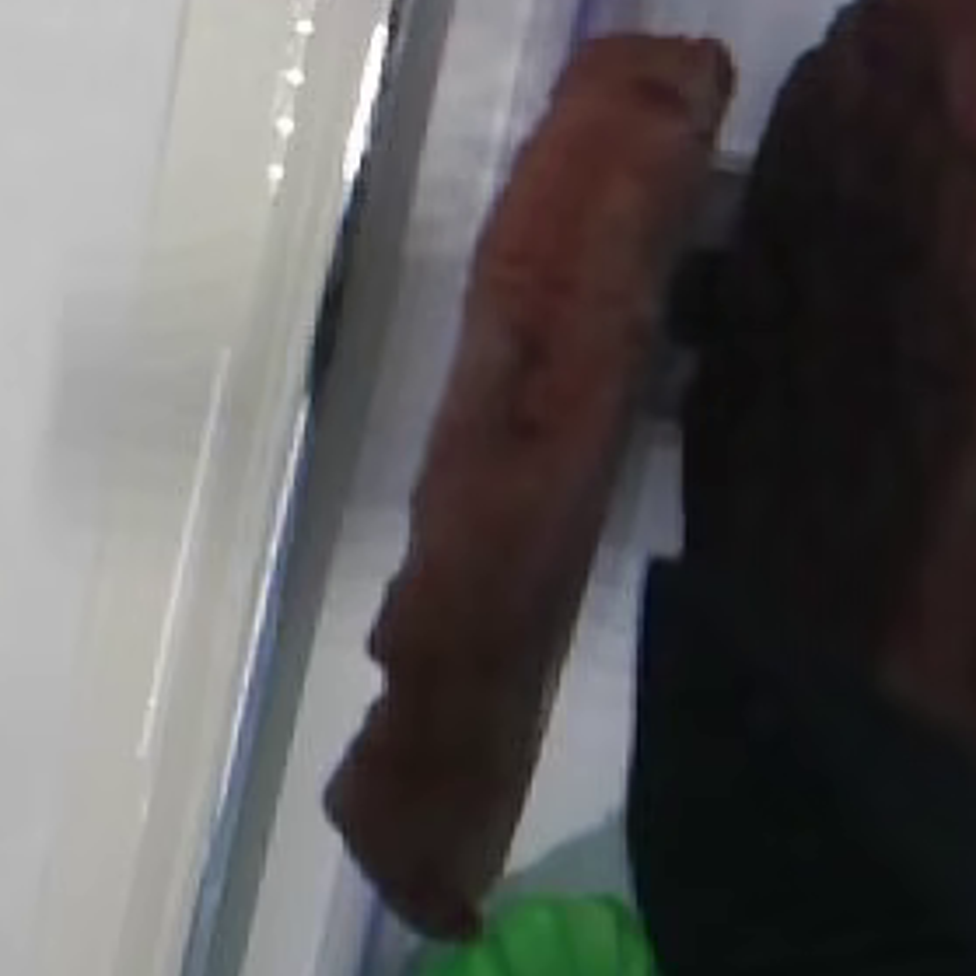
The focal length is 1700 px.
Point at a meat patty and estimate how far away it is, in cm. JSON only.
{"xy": [603, 190], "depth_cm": 14.5}
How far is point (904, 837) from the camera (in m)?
0.081
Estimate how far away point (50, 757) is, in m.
0.239
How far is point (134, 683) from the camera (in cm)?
23.6
